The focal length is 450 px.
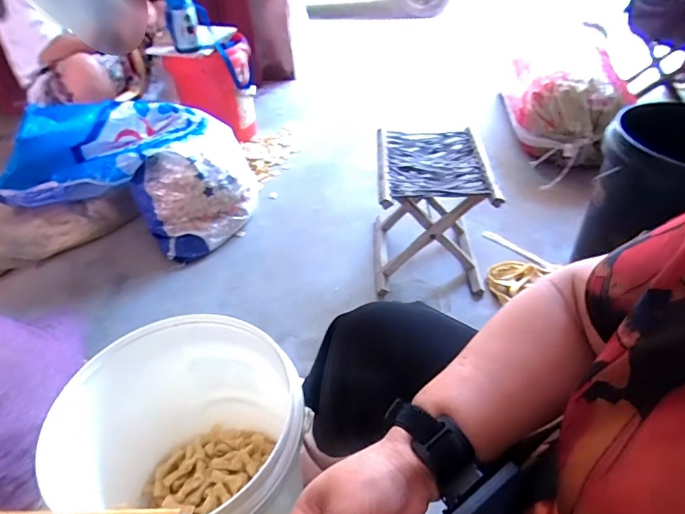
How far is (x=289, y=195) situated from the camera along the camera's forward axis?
1473mm

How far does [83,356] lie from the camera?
964 millimetres

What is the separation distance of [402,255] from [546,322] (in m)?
0.769

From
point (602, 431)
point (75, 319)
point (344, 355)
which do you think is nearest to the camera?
point (602, 431)

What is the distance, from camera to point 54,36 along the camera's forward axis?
1.445 metres

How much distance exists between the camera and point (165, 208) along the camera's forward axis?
4.069 feet

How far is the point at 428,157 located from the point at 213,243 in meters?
0.628

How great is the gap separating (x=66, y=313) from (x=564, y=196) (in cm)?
147.6

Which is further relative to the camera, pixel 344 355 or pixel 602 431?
pixel 344 355

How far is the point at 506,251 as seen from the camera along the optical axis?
130.0 cm

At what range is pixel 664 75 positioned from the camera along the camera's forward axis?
212.1 cm

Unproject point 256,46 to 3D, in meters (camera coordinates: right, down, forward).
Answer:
(-0.398, -0.972, 2.088)

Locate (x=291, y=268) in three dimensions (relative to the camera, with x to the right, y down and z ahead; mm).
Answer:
(-145, 32, 1301)

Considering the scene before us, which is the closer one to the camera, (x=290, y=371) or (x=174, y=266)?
(x=290, y=371)

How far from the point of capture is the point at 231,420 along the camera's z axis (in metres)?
0.800

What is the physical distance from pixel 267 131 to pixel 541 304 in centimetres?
159.0

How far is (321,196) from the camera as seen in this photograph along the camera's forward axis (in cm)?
146.7

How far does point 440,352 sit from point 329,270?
820 mm

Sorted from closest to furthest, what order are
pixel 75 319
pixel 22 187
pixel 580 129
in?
pixel 75 319 → pixel 22 187 → pixel 580 129

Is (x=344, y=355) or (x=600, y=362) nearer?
(x=600, y=362)

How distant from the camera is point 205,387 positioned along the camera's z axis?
2.450 feet

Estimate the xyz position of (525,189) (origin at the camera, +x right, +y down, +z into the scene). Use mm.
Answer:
(614, -228, 1512)

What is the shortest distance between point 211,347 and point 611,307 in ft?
1.807
